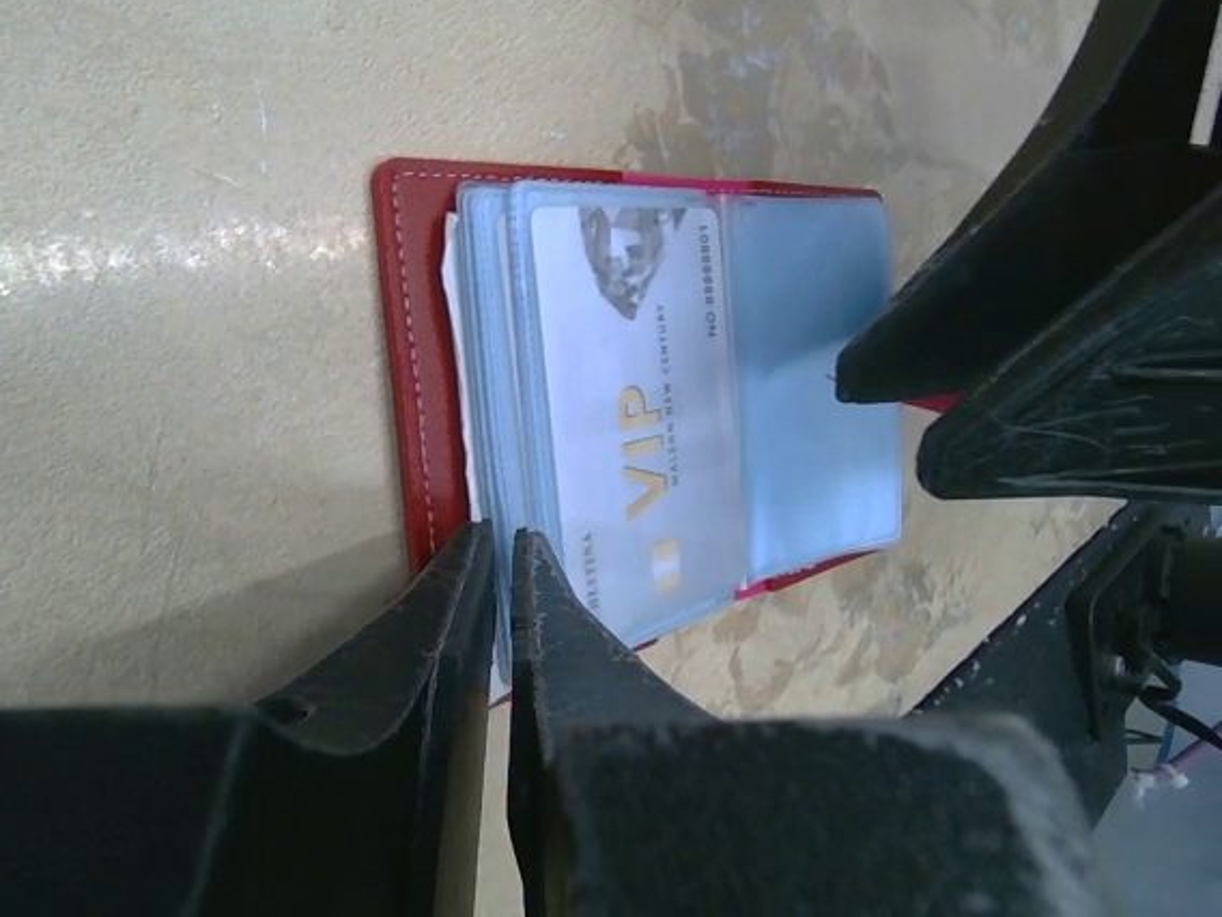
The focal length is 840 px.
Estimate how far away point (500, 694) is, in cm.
7.8
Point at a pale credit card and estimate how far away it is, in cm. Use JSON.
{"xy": [631, 302], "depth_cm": 17.0}
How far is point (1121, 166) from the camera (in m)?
0.176
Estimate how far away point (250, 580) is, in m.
0.134
